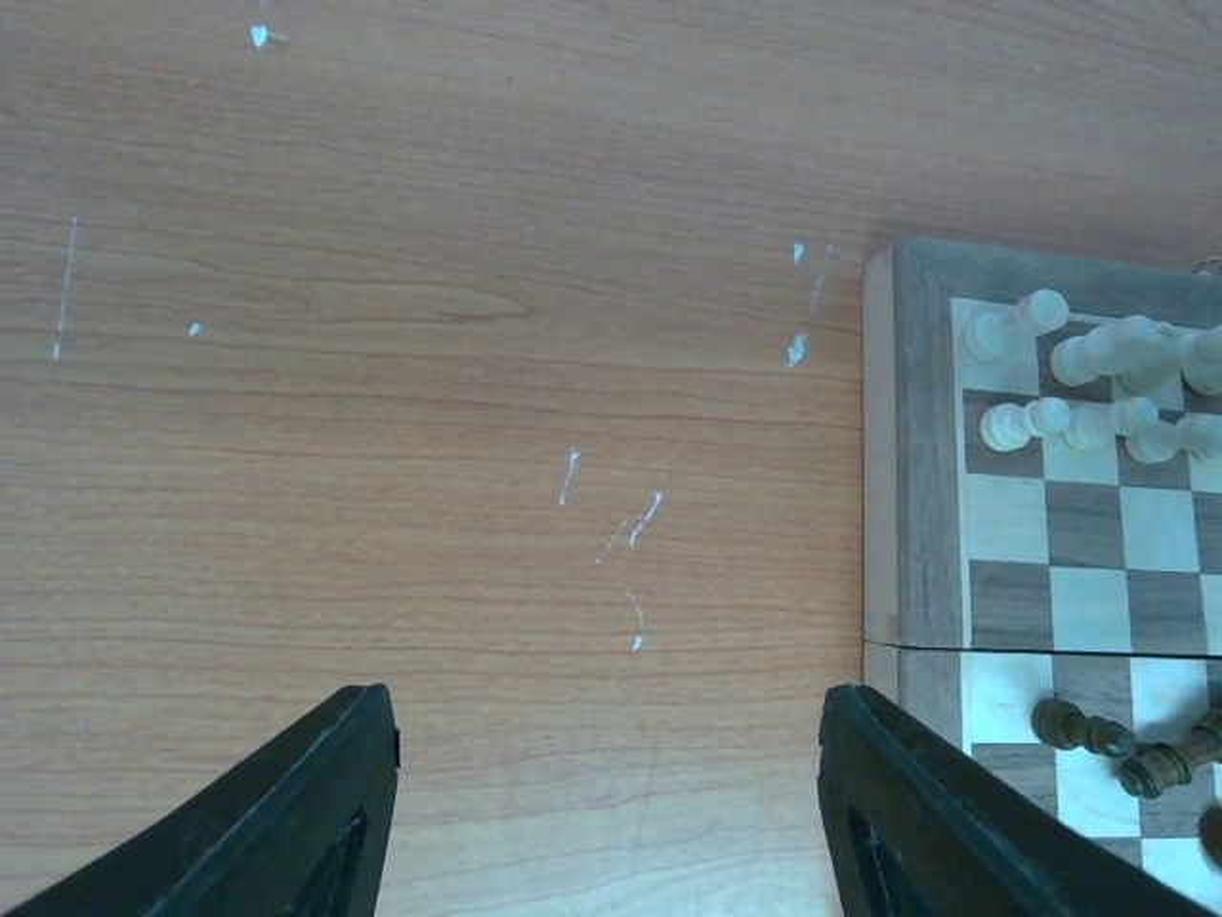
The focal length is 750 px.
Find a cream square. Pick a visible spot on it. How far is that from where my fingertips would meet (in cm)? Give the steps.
Where the fingertips would meet: at (609, 731), depth ≈ 9.5 cm
Cream square: at (1156, 516), depth ≈ 26.3 cm
Ahead = object depth - fingertip depth = 26.3 - 9.5 = 16.8 cm
Right of the fingertips ≈ 19.6 cm
Down from the fingertips ≈ -1.5 cm
Distance = √(ahead² + right² + down²) = √(16.8² + 19.6² + (-1.5)²) = 25.9 cm
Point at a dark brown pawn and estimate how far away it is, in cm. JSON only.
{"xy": [1062, 726], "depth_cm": 23.3}
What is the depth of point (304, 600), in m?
0.232
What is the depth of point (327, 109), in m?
0.258
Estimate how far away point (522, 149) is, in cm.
26.9
